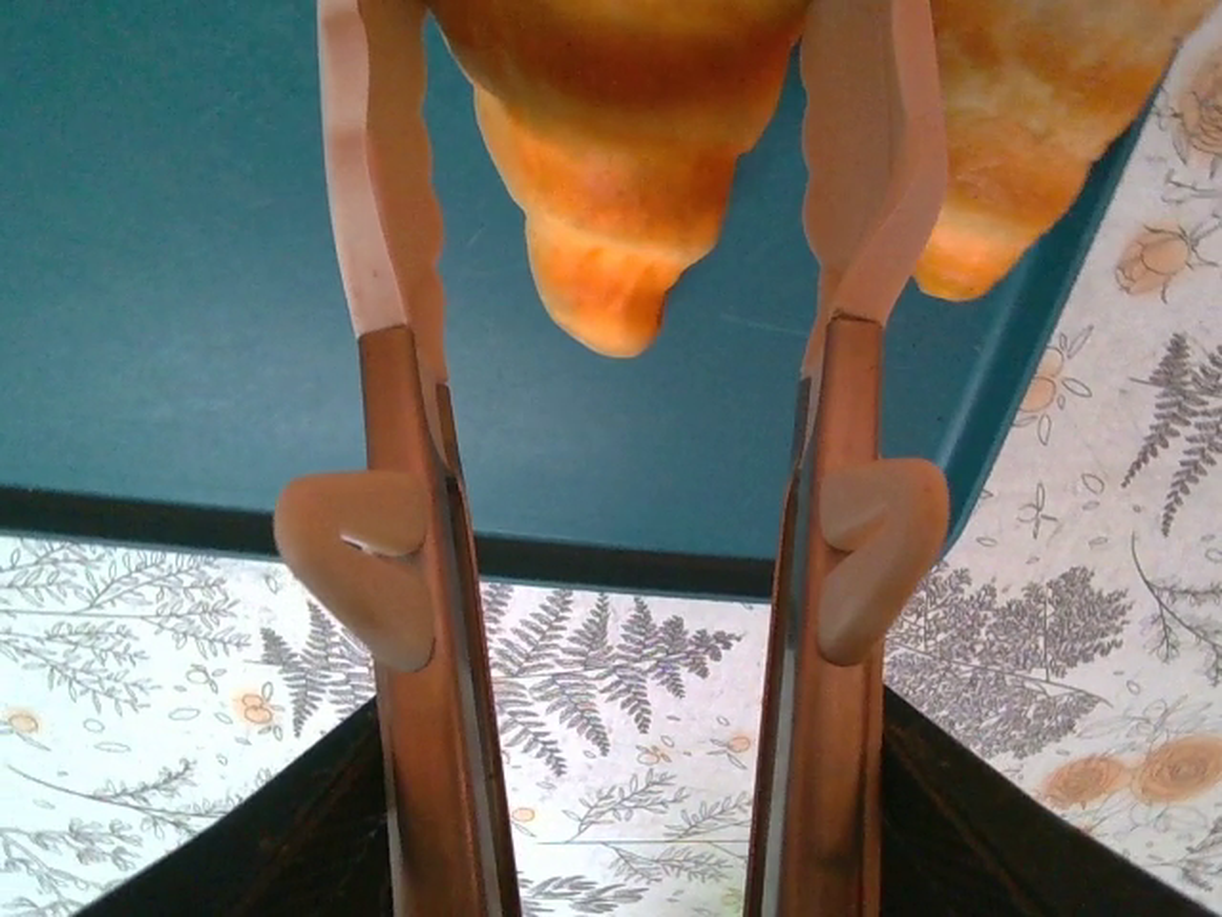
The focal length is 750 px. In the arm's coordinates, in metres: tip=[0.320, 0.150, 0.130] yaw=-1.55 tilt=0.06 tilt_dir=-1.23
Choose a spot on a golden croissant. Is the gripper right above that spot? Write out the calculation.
Golden croissant: at (621, 109)
Going straight down, the gripper lands at: (597, 398)
Gap right in the picture ≈ 0.004 m
Gap up in the picture ≈ 0.070 m
Picture right, in the arm's axes = (cos(yaw), sin(yaw)) = (cos(-1.55), sin(-1.55)) = (0.021, -1.000)
Picture up, in the arm's axes = (-sin(yaw), cos(yaw)) = (1.000, 0.021)
Move = gap right * picture right + gap up * picture up = 0.004 * (0.021, -1.000) + 0.070 * (1.000, 0.021) = (0.070, -0.003) m
Target = tip + move = (0.320, 0.150) + (0.070, -0.003) = (0.390, 0.147) m
Length of the move = sqrt(0.070^2 + (-0.003)^2) = 0.070 m
Lined up (within 0.02 m)? 0.070 >= 0.02, so no
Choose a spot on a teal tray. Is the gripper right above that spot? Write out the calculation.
Teal tray: at (180, 354)
Going straight down, the gripper lands at: (597, 398)
Gap right in the picture ≈ -0.106 m
Gap up in the picture ≈ 0.017 m
Picture right, in the arm's axes = (cos(yaw), sin(yaw)) = (cos(-1.55), sin(-1.55)) = (0.021, -1.000)
Picture up, in the arm's axes = (-sin(yaw), cos(yaw)) = (1.000, 0.021)
Move = gap right * picture right + gap up * picture up = -0.106 * (0.021, -1.000) + 0.017 * (1.000, 0.021) = (0.015, 0.106) m
Target = tip + move = (0.320, 0.150) + (0.015, 0.106) = (0.335, 0.256) m
Length of the move = sqrt(0.015^2 + 0.106^2) = 0.107 m
Lined up (within 0.02 m)? 0.107 >= 0.02, so no
